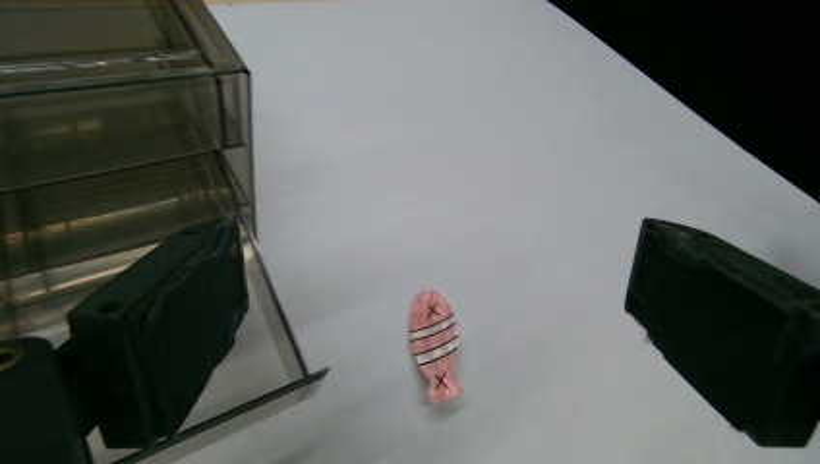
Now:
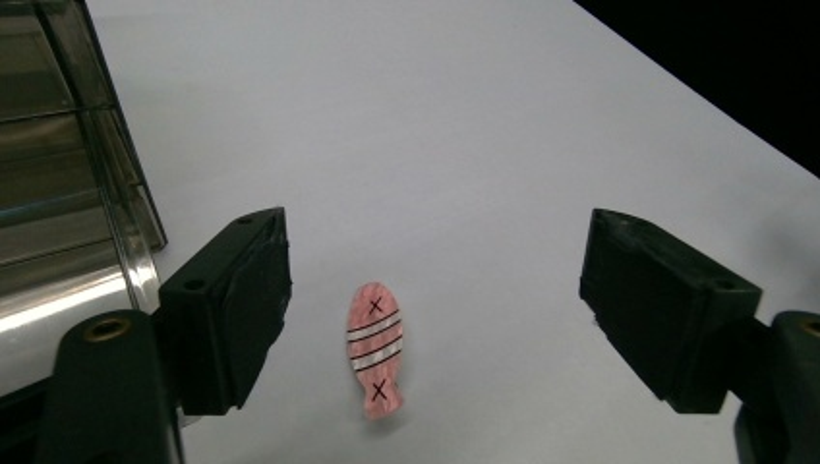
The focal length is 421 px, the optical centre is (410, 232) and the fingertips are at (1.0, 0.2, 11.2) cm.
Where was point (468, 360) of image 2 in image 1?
[513, 358]
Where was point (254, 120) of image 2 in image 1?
[315, 146]
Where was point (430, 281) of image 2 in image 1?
[477, 290]
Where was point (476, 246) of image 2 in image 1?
[515, 260]
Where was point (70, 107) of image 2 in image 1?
[218, 146]
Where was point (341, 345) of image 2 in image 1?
[405, 343]
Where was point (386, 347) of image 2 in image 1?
[444, 345]
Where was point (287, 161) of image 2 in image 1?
[345, 183]
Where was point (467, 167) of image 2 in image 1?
[503, 188]
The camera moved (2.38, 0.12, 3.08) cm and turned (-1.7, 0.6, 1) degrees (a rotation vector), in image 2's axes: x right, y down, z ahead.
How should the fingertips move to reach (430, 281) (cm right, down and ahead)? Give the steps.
Match in image 1: (477, 290)
Lens distortion: small
Without the rotation = (477, 290) rotated by (1.7, -0.6, -1) degrees = (473, 276)
Shift in x = 473 − 430 = 43 px
Pixels from centre = 473 − 410 = 63 px
Depth = (focal length × move right − pixels from centre × move ahead) / shift = (421 × 2.38 − 63 × 3.08) / 43 = (1001.98 − 194.04) / 43 = 807.94 / 43 = 18.8 cm
Right of the camera = (x − centre x) × depth / focal length = (430 − 410) × 18.8 / 421 = 0.9 cm
Down from the camera = (y − centre y) × depth / focal length = (281 − 232) × 18.8 / 421 = 2.2 cm
Offset = (right, down, depth) − fingertips = (0.9, 2.2, 18.8) − (1.0, 0.2, 11.2) = (-0.1, 2.0, 7.6) cm
Would the fingertips close on that exact spot? no
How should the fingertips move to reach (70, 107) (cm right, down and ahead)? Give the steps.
Match in image 1: (218, 146)
Lens distortion: small
Without the rotation = (218, 146) rotated by (1.7, -0.6, -1) degrees = (210, 136)
Shift in x = 210 − 70 = 140 px
Pixels from centre = 210 − 410 = -200 px
Depth = (focal length × move right − pixels from centre × move ahead) / shift = (421 × 2.38 − (-200) × 3.08) / 140 = (1001.98 − (-616)) / 140 = 1617.98 / 140 = 11.6 cm
Right of the camera = (x − centre x) × depth / focal length = (70 − 410) × 11.6 / 421 = -9.4 cm
Down from the camera = (y − centre y) × depth / focal length = (107 − 232) × 11.6 / 421 = -3.4 cm
Offset = (right, down, depth) − fingertips = (-9.4, -3.4, 11.6) − (1.0, 0.2, 11.2) = (-10.4, -3.6, 0.4) cm
Would the fingertips close on that exact spot? no
